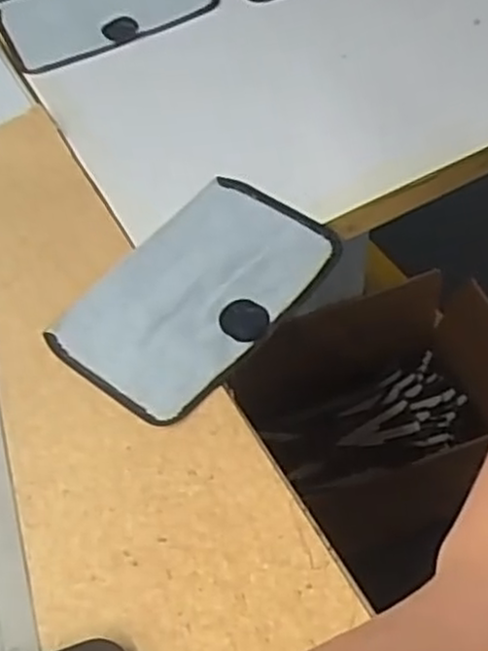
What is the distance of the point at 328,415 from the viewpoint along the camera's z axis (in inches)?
45.88

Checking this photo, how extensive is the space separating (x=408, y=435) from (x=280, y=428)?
192 millimetres

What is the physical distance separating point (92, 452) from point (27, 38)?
0.51 meters

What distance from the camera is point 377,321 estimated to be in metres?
1.15

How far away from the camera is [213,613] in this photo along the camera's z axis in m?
0.45

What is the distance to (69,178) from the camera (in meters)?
0.67

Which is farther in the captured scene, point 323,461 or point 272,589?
point 323,461

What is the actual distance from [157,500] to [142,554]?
3.8cm

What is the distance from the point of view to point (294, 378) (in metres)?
1.15

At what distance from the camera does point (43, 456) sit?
51.5 centimetres

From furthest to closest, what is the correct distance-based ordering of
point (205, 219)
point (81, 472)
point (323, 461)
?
point (323, 461)
point (205, 219)
point (81, 472)

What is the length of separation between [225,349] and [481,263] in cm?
68.1

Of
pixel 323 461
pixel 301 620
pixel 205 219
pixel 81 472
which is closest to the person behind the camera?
pixel 301 620

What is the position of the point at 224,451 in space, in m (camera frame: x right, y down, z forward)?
(-0.014, 0.087, 0.508)

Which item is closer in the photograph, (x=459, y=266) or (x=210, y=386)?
(x=210, y=386)

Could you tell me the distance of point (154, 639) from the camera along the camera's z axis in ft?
1.45

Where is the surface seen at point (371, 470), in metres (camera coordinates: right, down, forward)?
(0.187, 0.213, 1.082)

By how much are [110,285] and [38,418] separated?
0.12m

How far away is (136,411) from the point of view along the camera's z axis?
0.53 m

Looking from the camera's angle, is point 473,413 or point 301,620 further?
point 473,413

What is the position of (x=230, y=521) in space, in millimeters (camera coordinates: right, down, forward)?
(-9, 129, 481)

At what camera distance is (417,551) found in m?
1.05

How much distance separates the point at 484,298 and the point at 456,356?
97 mm
